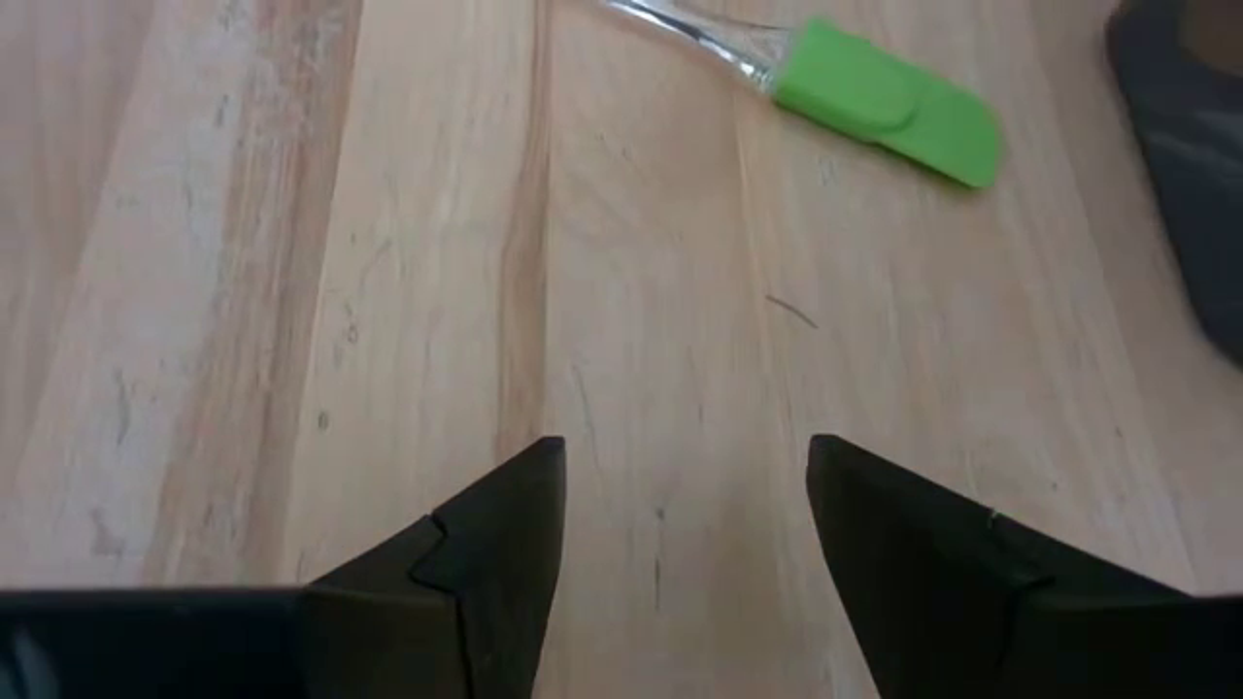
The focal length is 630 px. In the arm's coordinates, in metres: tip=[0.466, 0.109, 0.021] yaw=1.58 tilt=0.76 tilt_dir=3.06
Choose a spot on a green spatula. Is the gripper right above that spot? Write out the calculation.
Green spatula: pixel (843, 84)
Going straight down, the gripper lands at: (666, 483)
Error right in the picture ≈ 0.047 m
Error up in the picture ≈ 0.102 m
Picture right, in the arm's axes = (cos(yaw), sin(yaw)) = (cos(1.58), sin(1.58)) = (-0.009, 1.000)
Picture up, in the arm's axes = (-sin(yaw), cos(yaw)) = (-1.000, -0.009)
Move = error right × picture right + error up × picture up = 0.047 × (-0.009, 1.000) + 0.102 × (-1.000, -0.009) = (-0.102, 0.046) m
Goal = tip + move = (0.466, 0.109) + (-0.102, 0.046) = (0.364, 0.155) m
Length of the move = √((-0.102)² + 0.046²) = 0.112 m
Lined up (within 0.02 m)? 0.112 ≥ 0.02, so no
